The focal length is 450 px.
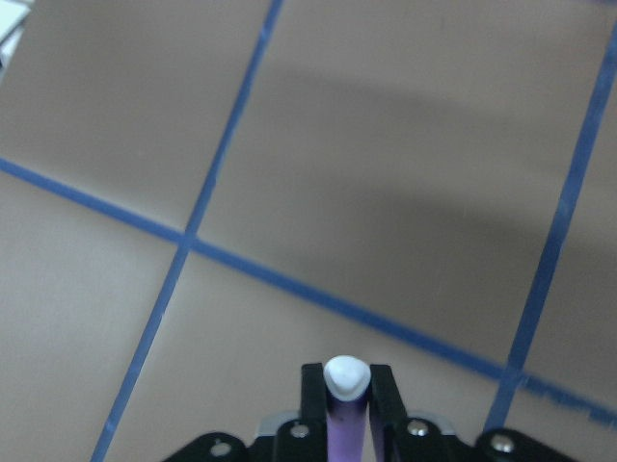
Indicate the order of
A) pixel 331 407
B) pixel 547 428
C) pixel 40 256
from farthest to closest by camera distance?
pixel 40 256, pixel 547 428, pixel 331 407

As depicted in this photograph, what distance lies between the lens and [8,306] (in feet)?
1.229

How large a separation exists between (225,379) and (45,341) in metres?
0.155

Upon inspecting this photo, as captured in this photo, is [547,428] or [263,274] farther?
[263,274]

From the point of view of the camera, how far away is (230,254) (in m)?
0.361

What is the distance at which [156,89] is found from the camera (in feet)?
1.414

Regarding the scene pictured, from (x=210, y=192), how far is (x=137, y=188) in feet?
0.229

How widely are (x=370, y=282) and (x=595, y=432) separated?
173 mm

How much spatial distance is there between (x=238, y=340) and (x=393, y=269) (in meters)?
0.129

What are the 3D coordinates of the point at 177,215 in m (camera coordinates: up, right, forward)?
(0.013, -0.115, 0.381)

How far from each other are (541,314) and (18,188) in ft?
1.503

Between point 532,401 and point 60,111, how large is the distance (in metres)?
0.480

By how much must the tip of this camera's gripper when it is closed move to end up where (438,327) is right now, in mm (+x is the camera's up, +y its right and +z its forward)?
(-11, 78, 158)

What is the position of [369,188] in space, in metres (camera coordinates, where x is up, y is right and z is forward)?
(0.034, 0.046, 0.361)

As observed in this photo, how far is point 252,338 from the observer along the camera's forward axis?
13.24 inches

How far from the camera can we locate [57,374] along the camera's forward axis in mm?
347

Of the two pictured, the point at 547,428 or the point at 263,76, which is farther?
the point at 263,76

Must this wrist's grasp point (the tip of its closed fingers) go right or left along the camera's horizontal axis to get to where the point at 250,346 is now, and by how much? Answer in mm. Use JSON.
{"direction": "left", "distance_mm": 59}

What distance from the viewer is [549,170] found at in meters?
0.338

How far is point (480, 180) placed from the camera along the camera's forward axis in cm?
34.6

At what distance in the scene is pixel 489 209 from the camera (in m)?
0.338

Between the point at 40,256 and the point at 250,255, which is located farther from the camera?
the point at 40,256

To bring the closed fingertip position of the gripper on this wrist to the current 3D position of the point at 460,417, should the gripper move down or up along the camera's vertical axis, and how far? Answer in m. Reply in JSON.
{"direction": "down", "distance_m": 0.067}

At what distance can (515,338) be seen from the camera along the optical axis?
0.308 meters

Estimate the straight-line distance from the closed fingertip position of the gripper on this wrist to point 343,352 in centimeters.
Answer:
16.6

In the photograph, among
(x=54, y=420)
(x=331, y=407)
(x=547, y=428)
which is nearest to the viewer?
(x=331, y=407)

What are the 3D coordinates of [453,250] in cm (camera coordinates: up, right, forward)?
(-1.5, 10.5, 33.3)
